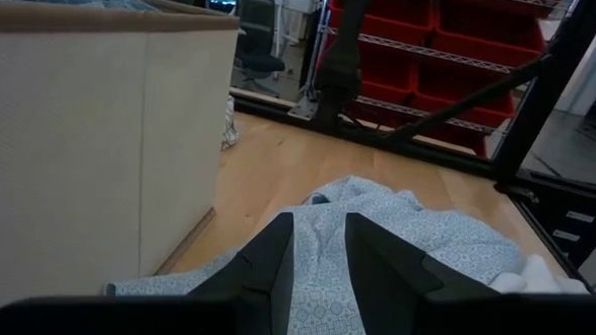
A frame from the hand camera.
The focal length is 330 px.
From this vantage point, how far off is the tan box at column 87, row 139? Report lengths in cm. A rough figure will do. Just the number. 16
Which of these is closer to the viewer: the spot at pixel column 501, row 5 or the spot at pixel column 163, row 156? spot at pixel column 163, row 156
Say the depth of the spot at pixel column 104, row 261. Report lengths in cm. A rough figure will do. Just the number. 20
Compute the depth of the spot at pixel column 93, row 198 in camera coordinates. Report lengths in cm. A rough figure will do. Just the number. 18
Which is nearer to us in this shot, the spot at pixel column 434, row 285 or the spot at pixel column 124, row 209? spot at pixel column 434, row 285
